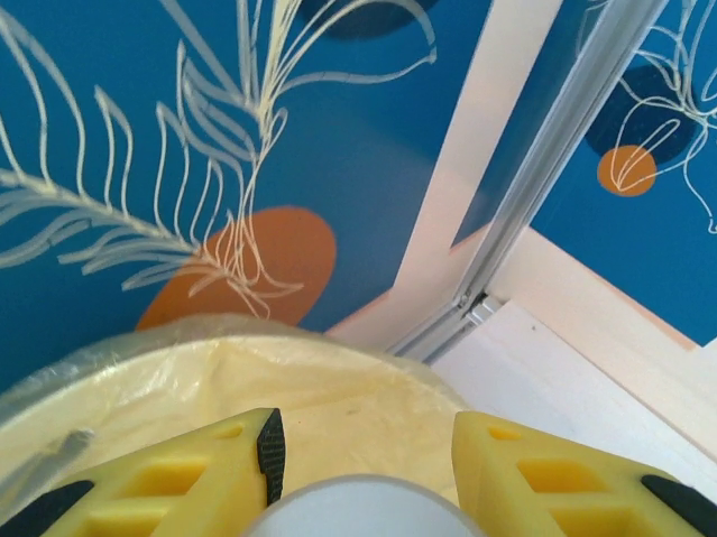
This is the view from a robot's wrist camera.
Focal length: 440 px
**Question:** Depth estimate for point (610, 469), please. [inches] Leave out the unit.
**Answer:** 2.5

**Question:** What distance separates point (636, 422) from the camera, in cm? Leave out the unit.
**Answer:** 58.0

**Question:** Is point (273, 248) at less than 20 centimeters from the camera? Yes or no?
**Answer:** No

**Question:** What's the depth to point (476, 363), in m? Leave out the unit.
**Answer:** 0.597

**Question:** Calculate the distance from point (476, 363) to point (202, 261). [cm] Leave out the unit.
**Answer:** 45.2

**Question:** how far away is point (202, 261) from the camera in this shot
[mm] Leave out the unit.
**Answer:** 242

